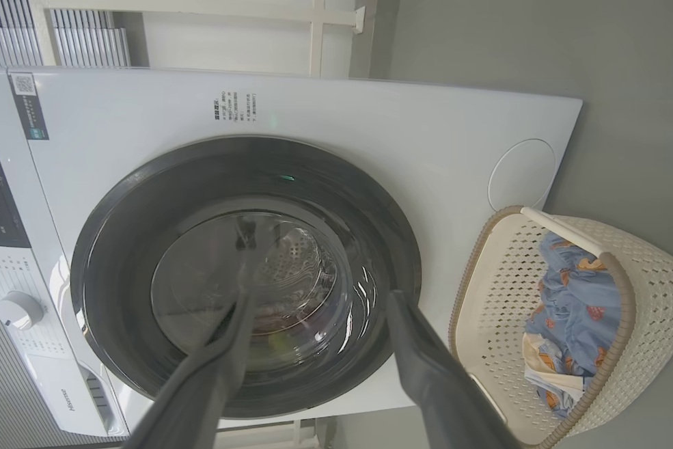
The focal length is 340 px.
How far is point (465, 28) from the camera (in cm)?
69.5
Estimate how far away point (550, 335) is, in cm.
45.6
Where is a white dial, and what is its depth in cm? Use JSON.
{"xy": [19, 308], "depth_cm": 43.5}
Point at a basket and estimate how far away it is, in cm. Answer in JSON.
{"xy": [659, 292], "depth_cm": 29.2}
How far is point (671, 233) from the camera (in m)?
0.355
